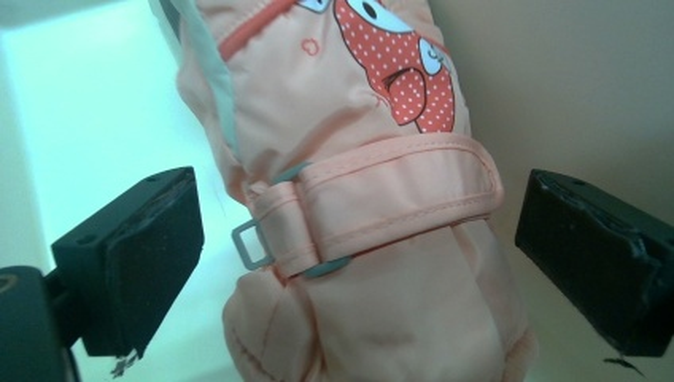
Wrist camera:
Question: Check if the spot at column 58, row 226 is closer to camera than the spot at column 309, row 139.
A) Yes B) No
Answer: B

Question: What is the direct line distance between the spot at column 21, row 105 and the spot at column 426, row 179?
A) 2.3 in B) 4.3 in C) 8.2 in D) 15.6 in
Answer: C

Question: How distant is the spot at column 161, row 45 from the spot at column 309, row 139?
A) 10.6 in B) 5.8 in
Answer: B

Question: At what distance from the camera does the spot at column 426, row 179 appear?
A) 3.3 in B) 1.6 in C) 2.3 in
Answer: A

Question: Now determine: the spot at column 361, row 279 or the spot at column 21, row 105, which is farther from the camera?
A) the spot at column 21, row 105 B) the spot at column 361, row 279
Answer: A

Question: Say which is nearer to the lens: the spot at column 161, row 45 or the spot at column 377, row 148.
A) the spot at column 161, row 45 B) the spot at column 377, row 148
Answer: B

Question: For the log: distance between the spot at column 361, row 279 and the spot at column 58, row 226?
A) 4.1 in B) 6.5 in C) 10.3 in D) 16.4 in
Answer: B

